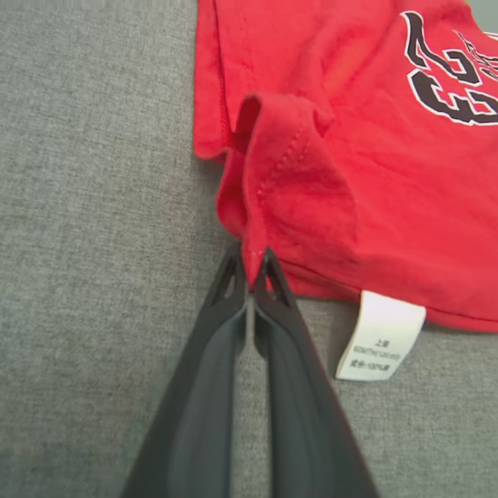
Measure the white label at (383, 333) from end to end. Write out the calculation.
Physical size ≈ 3.0 cm
Edges: (368, 381), (395, 299)
Size in the image = sqrt((395 - 368)^2 + (381 - 299)^2) = 86 px
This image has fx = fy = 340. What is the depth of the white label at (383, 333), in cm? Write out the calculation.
Depth = focal length * physical size / size in the image = 340 * 3.0 / 86 = 11.9 cm
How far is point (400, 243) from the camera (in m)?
0.144
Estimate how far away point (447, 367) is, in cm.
13.0
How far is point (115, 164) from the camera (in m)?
0.119
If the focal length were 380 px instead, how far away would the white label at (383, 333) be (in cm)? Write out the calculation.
Depth = focal length * physical size / size in the image = 380 * 3.0 / 86 = 13.3 cm
